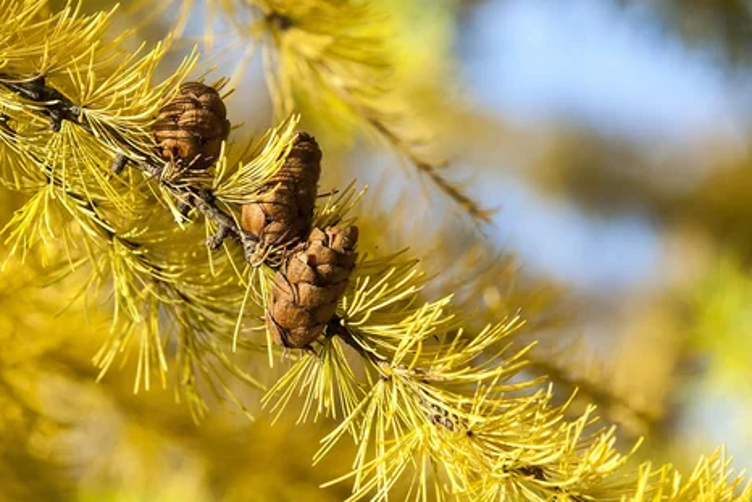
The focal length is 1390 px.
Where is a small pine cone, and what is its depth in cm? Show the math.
Location: (310, 286)
Edges: (281, 344), (341, 228)
Apparent size = sqrt((341 - 281)^2 + (344 - 228)^2) = 131 px
Physical size: about 2.9 cm
Distance from the camera = focal length * physical size / apparent size = 1390 * 2.9 / 131 = 30.8 cm
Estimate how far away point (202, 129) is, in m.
0.323
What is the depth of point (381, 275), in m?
0.346
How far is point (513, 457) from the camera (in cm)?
31.0
